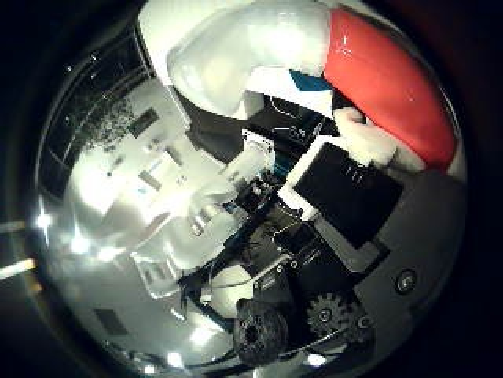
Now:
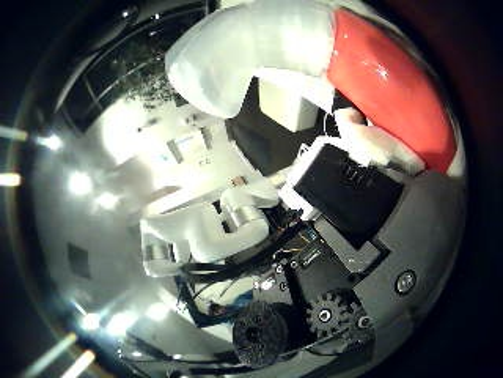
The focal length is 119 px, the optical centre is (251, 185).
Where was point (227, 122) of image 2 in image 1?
[188, 132]
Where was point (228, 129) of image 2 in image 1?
[192, 139]
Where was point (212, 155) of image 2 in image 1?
[186, 170]
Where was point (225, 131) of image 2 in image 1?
[190, 142]
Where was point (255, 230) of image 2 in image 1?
[220, 225]
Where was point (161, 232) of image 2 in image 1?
[150, 256]
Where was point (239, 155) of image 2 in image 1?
[212, 159]
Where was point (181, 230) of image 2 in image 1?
[161, 247]
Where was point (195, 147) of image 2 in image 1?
[167, 169]
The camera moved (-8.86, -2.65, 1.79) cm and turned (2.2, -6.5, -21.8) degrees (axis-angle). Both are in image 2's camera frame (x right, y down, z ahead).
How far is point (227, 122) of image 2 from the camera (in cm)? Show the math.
Same point in image 1: (188, 132)
Lens distortion: too large to triangulate
Estimated depth: about 303.7 cm
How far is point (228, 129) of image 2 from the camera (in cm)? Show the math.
Same point in image 1: (192, 139)
Lens distortion: too large to triangulate
Estimated depth: about 319.9 cm
